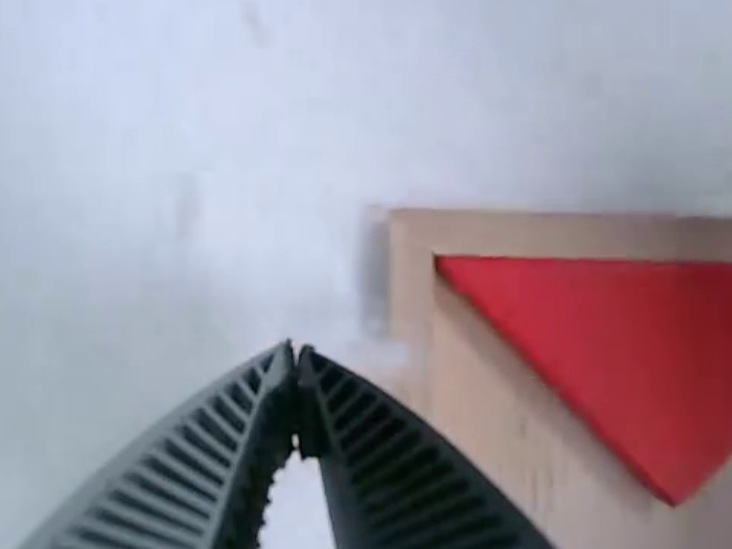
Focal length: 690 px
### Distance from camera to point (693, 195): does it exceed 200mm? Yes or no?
no

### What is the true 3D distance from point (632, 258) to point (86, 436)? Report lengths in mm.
126mm

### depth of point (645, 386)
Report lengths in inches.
5.9in

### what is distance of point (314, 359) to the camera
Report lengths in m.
0.125m

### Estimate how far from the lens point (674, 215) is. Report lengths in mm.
160mm

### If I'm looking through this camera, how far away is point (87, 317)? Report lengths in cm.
15.5cm

